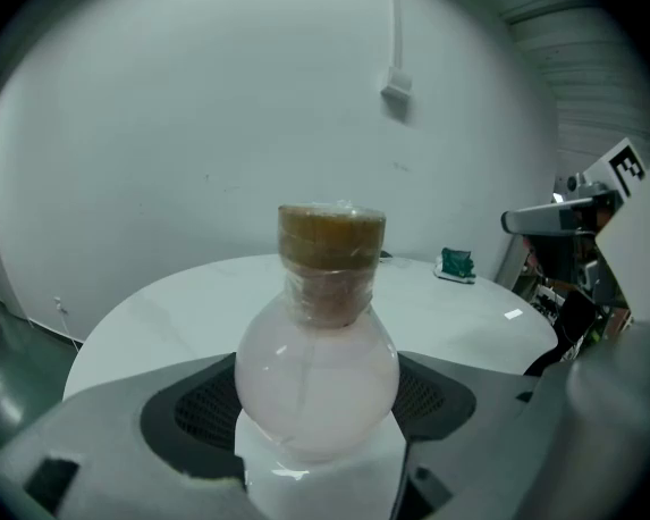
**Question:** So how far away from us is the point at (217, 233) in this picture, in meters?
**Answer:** about 0.462m

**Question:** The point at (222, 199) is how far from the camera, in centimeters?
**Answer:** about 43.2cm

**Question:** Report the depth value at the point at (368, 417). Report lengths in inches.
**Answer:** about 2.1in

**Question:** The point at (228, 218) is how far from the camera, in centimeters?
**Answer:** about 45.6cm

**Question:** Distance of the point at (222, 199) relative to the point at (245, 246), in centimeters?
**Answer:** about 15.7cm

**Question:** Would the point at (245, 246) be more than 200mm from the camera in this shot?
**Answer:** yes

